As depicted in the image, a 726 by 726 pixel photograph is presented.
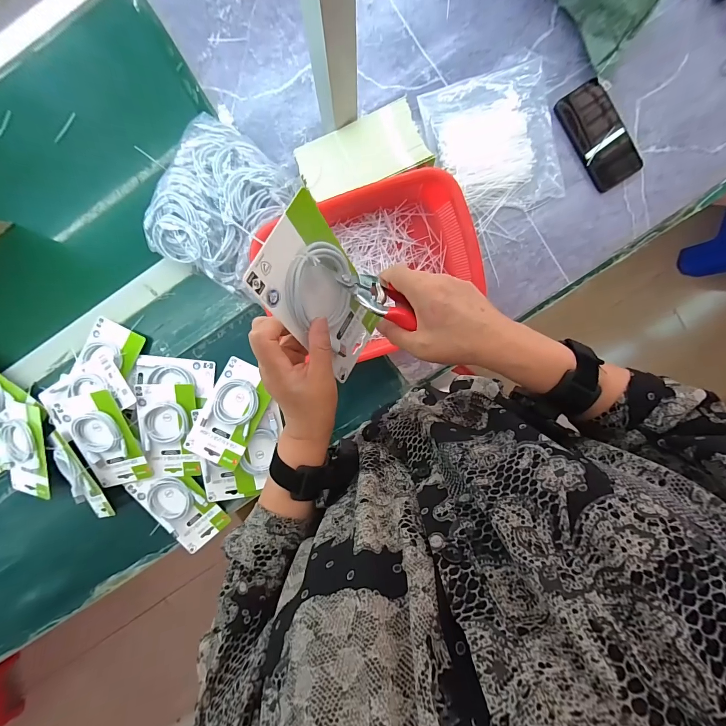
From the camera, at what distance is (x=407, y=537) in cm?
22.4

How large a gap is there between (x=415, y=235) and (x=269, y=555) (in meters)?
0.513

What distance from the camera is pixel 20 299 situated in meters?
0.941

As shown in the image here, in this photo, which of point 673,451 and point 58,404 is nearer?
point 673,451

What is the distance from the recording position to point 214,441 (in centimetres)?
62.6

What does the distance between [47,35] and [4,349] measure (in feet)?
2.791

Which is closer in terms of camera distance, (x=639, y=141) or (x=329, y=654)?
(x=329, y=654)

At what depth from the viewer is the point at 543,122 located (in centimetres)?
59.1

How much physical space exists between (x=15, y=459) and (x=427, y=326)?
2.651ft

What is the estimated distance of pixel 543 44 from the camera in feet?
1.936

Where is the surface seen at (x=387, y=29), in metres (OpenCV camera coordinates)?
(0.042, -0.566, 0.600)

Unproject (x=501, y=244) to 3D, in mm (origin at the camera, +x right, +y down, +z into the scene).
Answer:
(246, -210, 625)

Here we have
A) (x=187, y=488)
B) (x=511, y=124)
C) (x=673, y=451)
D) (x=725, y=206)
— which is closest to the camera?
(x=673, y=451)

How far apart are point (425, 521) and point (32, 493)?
809 millimetres

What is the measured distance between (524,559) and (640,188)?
711 mm

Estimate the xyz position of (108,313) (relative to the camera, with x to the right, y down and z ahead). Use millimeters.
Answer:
(-460, -90, 639)

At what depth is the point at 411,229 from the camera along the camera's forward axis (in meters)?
0.599

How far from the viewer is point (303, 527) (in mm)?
345

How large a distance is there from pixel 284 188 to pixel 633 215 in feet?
1.958

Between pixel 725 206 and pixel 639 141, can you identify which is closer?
pixel 639 141

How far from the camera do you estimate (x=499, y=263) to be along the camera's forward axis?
63.0 cm

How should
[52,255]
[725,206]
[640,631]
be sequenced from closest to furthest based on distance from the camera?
[640,631] < [52,255] < [725,206]

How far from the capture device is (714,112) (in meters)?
0.609
